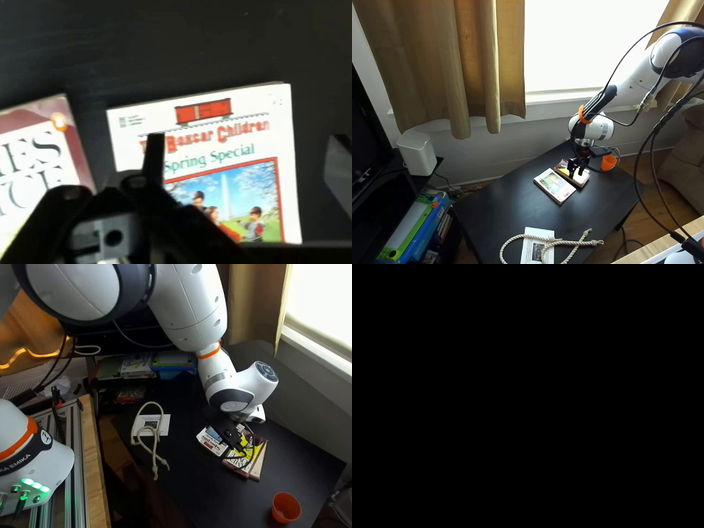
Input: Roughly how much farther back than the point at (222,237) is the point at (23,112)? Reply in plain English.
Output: Subtracting the depth of the point at (222,237) from that of the point at (23,112) gives 5.3 inches.
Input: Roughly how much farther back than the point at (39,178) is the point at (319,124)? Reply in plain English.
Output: Subtracting the depth of the point at (39,178) from that of the point at (319,124) gives 4.0 inches.
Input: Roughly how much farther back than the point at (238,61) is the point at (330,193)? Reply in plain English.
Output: Subtracting the depth of the point at (238,61) from that of the point at (330,193) gives 2.0 inches.
